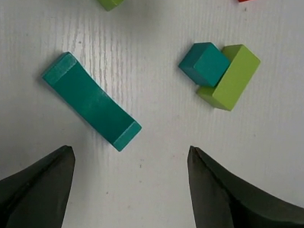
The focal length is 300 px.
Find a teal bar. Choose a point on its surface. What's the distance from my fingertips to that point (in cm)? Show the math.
Where the fingertips would meet: at (130, 154), depth ~ 14.9 cm
Teal bar: at (91, 101), depth ~ 21.7 cm
Forward = object depth - fingertip depth = 21.7 - 14.9 = 6.8 cm
Right of the fingertips ~ -3.1 cm
Down from the fingertips ~ -3.1 cm
Distance = sqrt(forward**2 + right**2 + down**2) = sqrt(6.8**2 + (-3.1)**2 + (-3.1)**2) = 8.1 cm
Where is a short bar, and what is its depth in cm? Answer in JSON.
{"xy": [232, 77], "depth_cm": 24.1}
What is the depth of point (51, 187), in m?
0.117
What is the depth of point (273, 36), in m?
0.279
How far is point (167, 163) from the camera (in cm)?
26.1
